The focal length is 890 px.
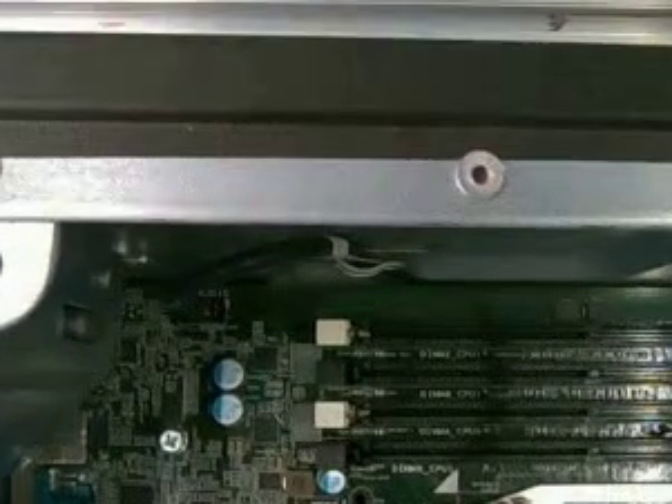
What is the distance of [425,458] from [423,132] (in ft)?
0.524

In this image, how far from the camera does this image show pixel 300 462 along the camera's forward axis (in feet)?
0.763

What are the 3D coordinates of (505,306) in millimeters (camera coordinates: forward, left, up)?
(240, -46, -15)

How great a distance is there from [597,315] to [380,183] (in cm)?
16.7

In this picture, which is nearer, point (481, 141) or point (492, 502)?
point (481, 141)

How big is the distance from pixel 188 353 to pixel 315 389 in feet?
0.116

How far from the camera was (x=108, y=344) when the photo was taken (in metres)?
0.183

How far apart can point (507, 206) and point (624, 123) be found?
14 mm

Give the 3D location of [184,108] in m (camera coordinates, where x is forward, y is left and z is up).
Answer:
(0.088, 0.015, 0.014)

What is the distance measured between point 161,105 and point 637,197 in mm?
49

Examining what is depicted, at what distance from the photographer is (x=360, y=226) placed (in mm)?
90

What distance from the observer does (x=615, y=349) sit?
23.9cm

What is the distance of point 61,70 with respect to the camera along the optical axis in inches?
3.46

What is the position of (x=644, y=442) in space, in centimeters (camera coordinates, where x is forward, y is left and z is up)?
(23.7, -8.3, -5.2)

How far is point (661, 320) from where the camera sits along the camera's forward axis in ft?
0.791

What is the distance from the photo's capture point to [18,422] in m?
0.139

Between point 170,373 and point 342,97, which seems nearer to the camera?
point 342,97

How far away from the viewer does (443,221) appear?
90 millimetres

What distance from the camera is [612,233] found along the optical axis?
9.5 cm

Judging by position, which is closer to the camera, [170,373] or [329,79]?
[329,79]

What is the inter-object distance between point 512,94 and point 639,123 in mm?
13
